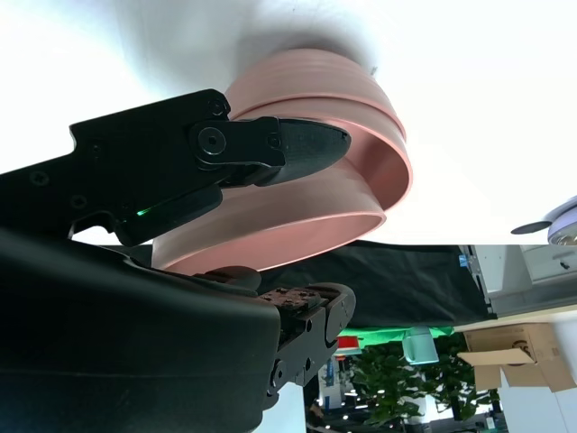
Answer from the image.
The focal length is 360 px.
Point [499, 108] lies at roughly 28.9 cm from the camera.
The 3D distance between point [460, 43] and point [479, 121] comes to 10.3 cm.
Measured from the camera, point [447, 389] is 318.6 cm away.
